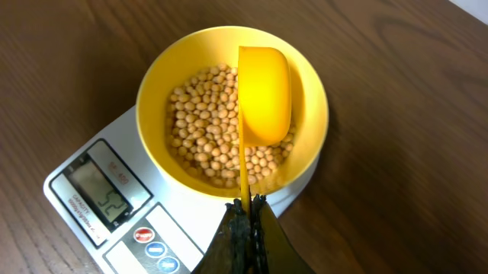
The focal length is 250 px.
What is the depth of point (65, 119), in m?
0.229
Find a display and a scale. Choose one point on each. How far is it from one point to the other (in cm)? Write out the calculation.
Display: pixel (87, 176), depth ≈ 19.5 cm
Scale: pixel (142, 223), depth ≈ 18.6 cm
Difference in the image plane ≈ 5.9 cm
Depth difference = 19.5 - 18.6 = 0.9 cm
Distance = sqrt(difference in the image plane^2 + depth difference^2) = sqrt(5.9^2 + 0.9^2) = 6.0 cm
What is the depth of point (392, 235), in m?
0.216
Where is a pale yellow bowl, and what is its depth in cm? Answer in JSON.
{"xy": [207, 48], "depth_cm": 17.8}
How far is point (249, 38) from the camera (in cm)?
17.6
